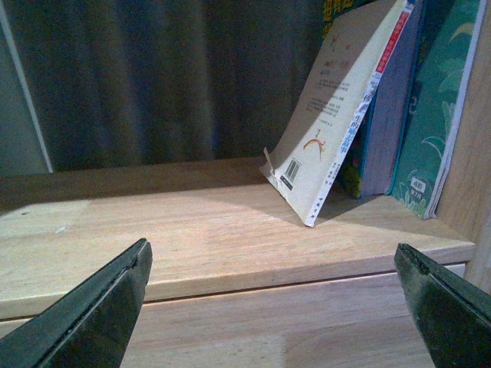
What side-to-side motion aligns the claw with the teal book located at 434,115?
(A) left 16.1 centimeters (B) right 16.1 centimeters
(B)
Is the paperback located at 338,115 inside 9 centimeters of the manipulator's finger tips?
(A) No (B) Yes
(A)
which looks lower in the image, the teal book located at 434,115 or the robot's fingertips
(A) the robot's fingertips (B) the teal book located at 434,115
(A)
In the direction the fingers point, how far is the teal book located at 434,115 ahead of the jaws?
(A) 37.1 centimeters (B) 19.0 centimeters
(B)
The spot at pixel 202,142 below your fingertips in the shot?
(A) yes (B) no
(B)
